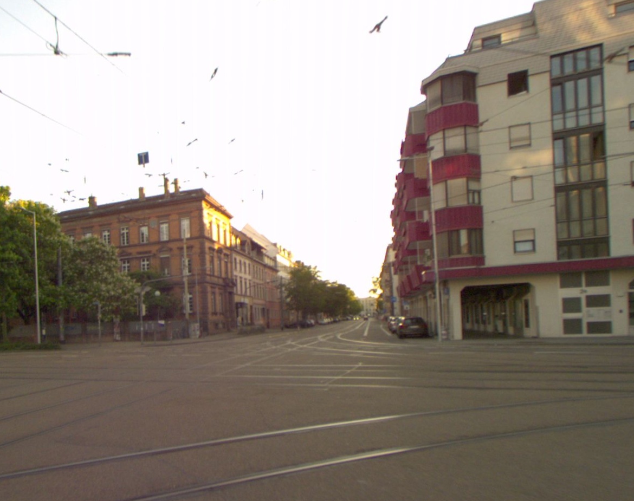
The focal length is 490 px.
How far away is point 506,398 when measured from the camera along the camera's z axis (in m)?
9.87

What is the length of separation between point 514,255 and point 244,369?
18621 mm

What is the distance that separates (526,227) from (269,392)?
22.1 meters

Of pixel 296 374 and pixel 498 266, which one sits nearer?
pixel 296 374

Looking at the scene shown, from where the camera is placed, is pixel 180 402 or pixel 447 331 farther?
pixel 447 331

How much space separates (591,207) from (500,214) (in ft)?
17.5

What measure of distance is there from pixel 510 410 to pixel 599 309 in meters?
22.1

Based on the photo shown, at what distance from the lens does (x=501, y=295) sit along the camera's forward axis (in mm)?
36628

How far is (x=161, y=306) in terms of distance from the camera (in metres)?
48.2

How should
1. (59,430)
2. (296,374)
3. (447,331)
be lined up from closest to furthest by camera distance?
(59,430) < (296,374) < (447,331)

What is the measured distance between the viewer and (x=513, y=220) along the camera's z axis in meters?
29.6

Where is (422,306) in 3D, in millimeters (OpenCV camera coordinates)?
(9035, 5462, 49122)

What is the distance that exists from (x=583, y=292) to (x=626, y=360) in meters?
13.4

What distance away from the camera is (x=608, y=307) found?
92.6 ft

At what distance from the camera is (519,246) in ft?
98.0

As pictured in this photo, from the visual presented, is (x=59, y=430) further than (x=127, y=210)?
No

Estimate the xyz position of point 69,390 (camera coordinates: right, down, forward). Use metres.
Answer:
(-6.34, 3.52, 11.22)

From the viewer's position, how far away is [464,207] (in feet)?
96.5

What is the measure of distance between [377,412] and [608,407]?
12.1 ft

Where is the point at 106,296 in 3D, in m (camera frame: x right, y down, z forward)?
(-17.08, 3.53, 37.05)

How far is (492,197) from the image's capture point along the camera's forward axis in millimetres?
29932

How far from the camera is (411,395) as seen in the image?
10394 millimetres

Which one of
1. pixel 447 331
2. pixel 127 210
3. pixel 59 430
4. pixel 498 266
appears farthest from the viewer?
pixel 127 210
